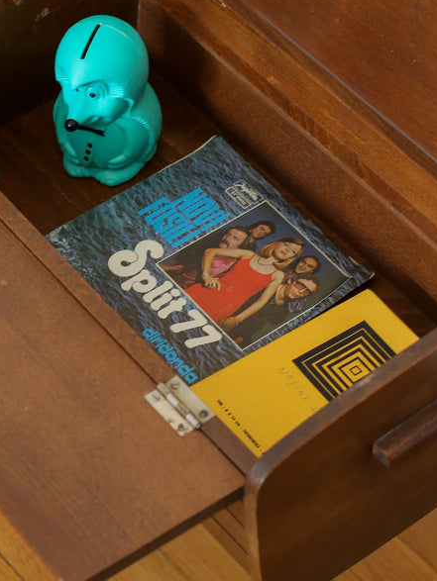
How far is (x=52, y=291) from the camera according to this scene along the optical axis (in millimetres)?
904

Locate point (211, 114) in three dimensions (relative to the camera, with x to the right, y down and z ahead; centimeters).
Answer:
(-1, -20, 119)

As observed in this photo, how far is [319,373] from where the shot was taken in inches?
38.4

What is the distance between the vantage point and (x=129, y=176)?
114 centimetres

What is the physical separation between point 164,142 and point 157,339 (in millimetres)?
270

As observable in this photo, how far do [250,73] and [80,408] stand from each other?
43cm

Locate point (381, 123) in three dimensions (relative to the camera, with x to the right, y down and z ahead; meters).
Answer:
(0.15, -0.16, 1.02)

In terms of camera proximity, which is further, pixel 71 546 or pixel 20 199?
pixel 20 199

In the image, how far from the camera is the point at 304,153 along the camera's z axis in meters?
1.09

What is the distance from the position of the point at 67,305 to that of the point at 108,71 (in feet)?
0.87

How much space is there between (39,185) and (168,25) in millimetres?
223

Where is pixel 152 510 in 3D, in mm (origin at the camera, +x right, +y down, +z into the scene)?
(-48, 159, 787)

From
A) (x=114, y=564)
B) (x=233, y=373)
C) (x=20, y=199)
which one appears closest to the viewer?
(x=114, y=564)

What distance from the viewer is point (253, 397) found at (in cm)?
95

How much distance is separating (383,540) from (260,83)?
47 cm

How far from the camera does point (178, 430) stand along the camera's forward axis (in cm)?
83

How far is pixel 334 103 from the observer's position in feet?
3.41

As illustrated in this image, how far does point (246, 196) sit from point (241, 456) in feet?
1.24

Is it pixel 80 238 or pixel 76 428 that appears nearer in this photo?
pixel 76 428

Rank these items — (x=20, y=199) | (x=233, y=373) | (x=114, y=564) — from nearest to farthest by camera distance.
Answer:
1. (x=114, y=564)
2. (x=233, y=373)
3. (x=20, y=199)

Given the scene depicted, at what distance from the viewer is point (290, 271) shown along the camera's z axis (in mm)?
1066

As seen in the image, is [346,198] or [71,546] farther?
[346,198]

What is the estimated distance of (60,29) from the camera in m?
1.16
